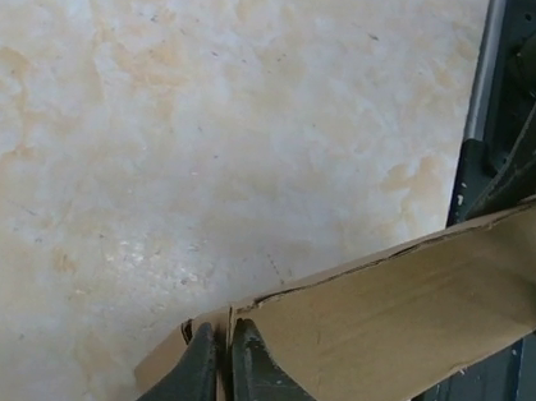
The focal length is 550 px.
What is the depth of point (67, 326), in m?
0.266
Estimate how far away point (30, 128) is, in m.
0.286
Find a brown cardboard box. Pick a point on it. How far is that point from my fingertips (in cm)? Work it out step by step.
Where the fingertips would meet: pixel (229, 333), depth ≈ 14.9 cm
Brown cardboard box: pixel (376, 326), depth ≈ 18.1 cm
Ahead = object depth − fingertip depth = 18.1 − 14.9 = 3.2 cm
Right of the fingertips ≈ 4.8 cm
Down from the fingertips ≈ 0.2 cm
Straight-line distance = √(ahead² + right² + down²) = √(3.2² + 4.8² + 0.2²) = 5.8 cm
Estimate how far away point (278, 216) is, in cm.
32.0
